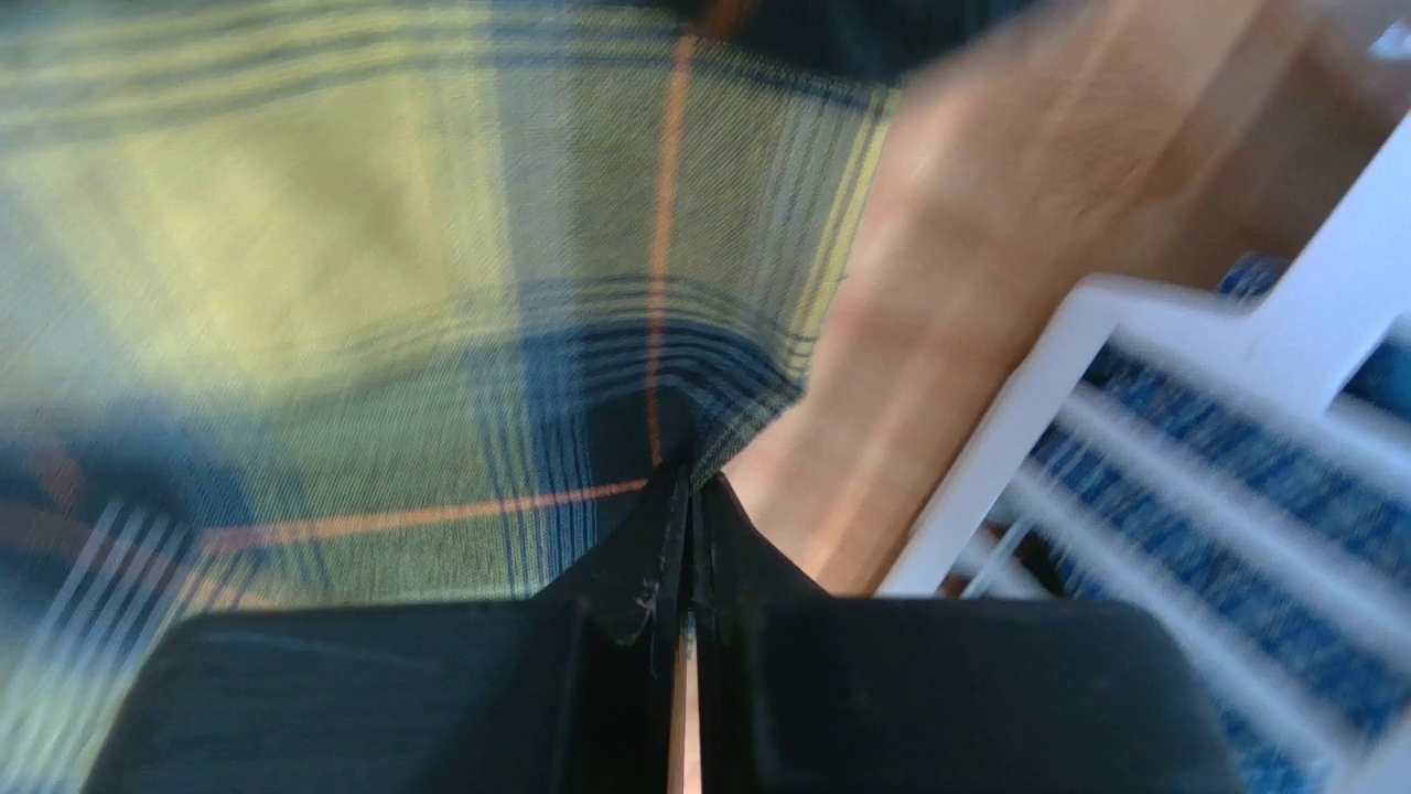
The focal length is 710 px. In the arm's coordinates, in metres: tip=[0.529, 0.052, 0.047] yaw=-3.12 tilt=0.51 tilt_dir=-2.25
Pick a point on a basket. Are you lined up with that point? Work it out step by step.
Basket: pixel (1061, 382)
Where the gripper would land: (668, 434)
Offset right in the picture: about 0.083 m
Offset up in the picture: about 0.012 m
Picture right, in the arm's axes = (cos(yaw), sin(yaw)) = (cos(-3.12), sin(-3.12)) = (-1.000, -0.022)
Picture up, in the arm's axes = (-sin(yaw), cos(yaw)) = (0.022, -1.000)
Move = offset right * picture right + offset up * picture up = 0.083 * (-1.000, -0.022) + 0.012 * (0.022, -1.000) = (-0.083, -0.014) m
Target = tip + move = (0.529, 0.052) + (-0.083, -0.014) = (0.446, 0.038) m
Length of the move = sqrt((-0.083)^2 + (-0.014)^2) = 0.084 m
Lined up (within 0.02 m)? 0.084 >= 0.02, so no
